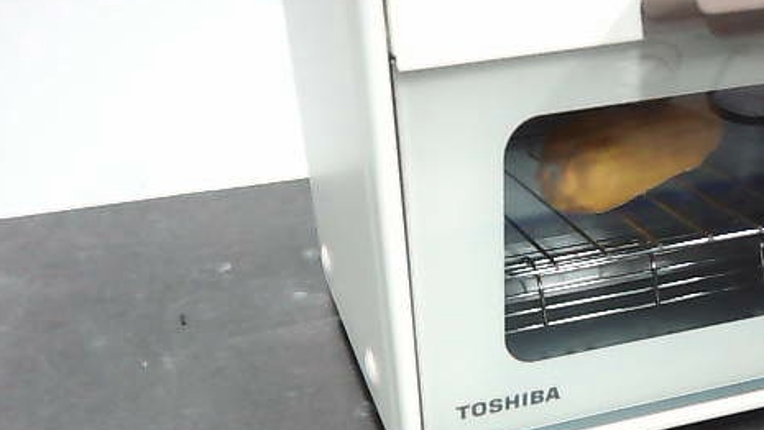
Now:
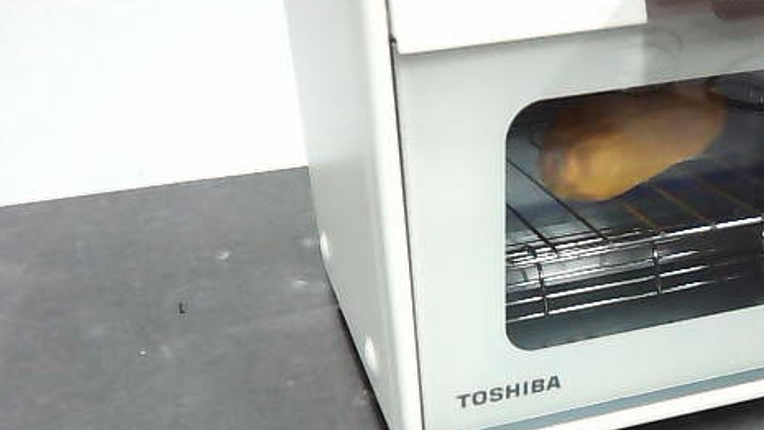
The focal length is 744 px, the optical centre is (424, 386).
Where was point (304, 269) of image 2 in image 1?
[305, 281]
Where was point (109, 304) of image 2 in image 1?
[111, 316]
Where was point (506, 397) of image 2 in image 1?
[506, 409]
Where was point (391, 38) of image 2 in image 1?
[391, 55]
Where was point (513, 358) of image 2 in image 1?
[512, 369]
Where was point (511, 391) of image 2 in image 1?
[511, 402]
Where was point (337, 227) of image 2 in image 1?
[338, 240]
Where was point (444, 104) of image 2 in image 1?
[443, 119]
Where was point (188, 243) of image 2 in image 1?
[189, 255]
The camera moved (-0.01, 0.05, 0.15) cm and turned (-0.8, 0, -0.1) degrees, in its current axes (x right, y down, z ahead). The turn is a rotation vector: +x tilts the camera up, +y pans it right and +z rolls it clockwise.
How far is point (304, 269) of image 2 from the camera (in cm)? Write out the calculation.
In image 1: (305, 281)
Lens distortion: small
With the camera's turn undone = (305, 281) rotated by (0.8, 0, 0.1) degrees = (305, 270)
Shift in x = 305 - 304 = 1 px, too small to triangulate
Estimated depth ≈ 50.9 cm
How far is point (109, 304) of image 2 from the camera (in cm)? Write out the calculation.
In image 1: (111, 316)
Lens distortion: small
With the camera's turn undone = (111, 316) rotated by (0.8, 0, 0.1) degrees = (111, 305)
Shift in x = 111 - 109 = 2 px, too small to triangulate
Estimated depth ≈ 48.2 cm
